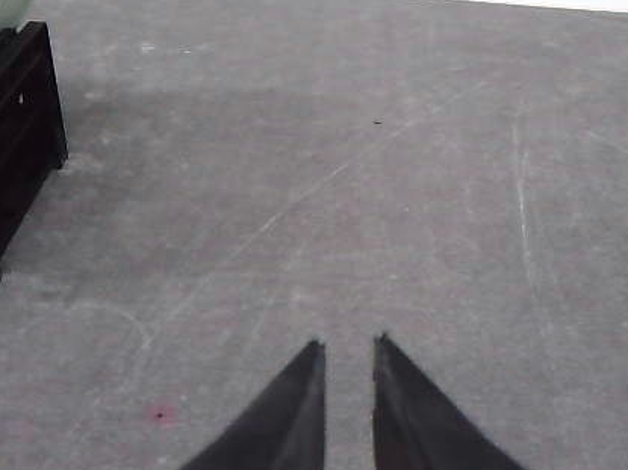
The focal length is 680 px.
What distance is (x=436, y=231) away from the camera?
1.173ft

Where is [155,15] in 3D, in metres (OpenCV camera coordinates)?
(-0.135, -0.187, 0.581)

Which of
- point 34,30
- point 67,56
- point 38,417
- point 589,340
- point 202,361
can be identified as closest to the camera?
point 38,417

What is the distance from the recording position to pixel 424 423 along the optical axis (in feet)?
0.30

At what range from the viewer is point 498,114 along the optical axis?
480 millimetres

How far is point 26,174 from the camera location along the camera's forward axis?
0.34 m

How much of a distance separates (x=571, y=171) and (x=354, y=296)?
0.19m

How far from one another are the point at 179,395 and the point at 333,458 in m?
0.06

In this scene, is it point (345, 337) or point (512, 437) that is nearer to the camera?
point (512, 437)

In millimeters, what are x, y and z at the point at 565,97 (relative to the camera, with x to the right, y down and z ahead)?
(193, -106, 512)

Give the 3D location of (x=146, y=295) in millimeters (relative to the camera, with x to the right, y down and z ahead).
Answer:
(-73, 26, 304)

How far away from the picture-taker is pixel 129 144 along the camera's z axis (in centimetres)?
40.8

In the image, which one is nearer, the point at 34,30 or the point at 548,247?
the point at 34,30

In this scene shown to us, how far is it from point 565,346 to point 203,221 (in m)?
0.18

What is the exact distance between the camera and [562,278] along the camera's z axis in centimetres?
33.2

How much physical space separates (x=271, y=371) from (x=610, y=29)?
0.56 m

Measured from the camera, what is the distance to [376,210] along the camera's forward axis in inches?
14.55

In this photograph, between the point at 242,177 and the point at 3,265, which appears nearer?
the point at 3,265

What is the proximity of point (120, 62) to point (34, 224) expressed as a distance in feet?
0.66

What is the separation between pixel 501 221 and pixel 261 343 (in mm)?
159

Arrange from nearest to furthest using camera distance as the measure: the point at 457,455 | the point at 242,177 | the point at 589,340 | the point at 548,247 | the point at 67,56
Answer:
the point at 457,455 < the point at 589,340 < the point at 548,247 < the point at 242,177 < the point at 67,56

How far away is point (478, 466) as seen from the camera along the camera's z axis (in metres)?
0.08

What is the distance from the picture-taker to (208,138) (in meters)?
0.42
